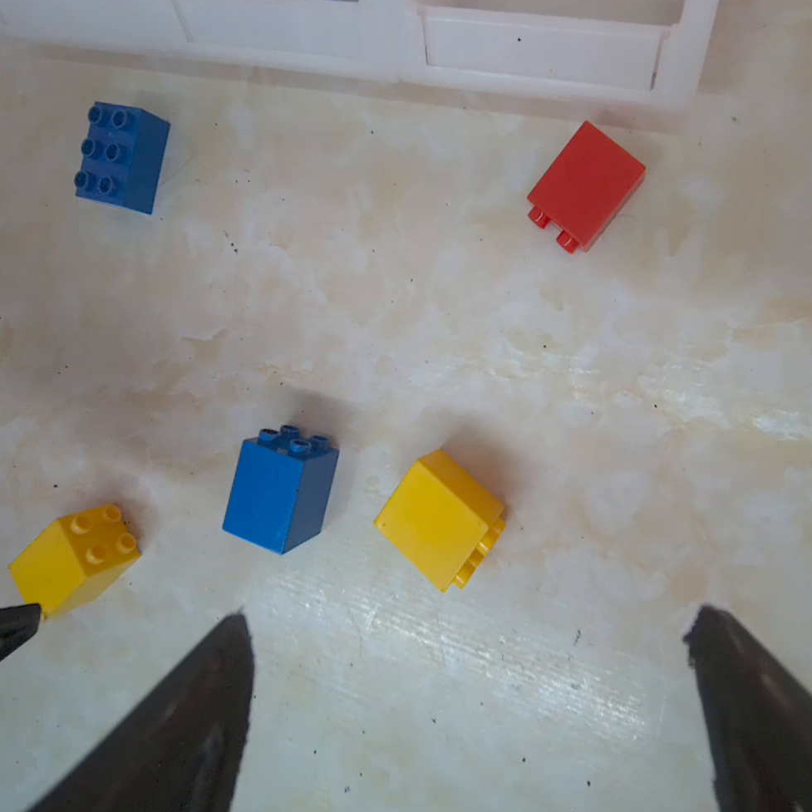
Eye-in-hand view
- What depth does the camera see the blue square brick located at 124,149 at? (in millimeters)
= 284
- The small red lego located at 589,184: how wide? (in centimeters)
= 3.2
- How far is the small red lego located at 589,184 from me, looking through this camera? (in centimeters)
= 22.9
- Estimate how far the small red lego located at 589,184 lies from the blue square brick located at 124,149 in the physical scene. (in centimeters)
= 23.4
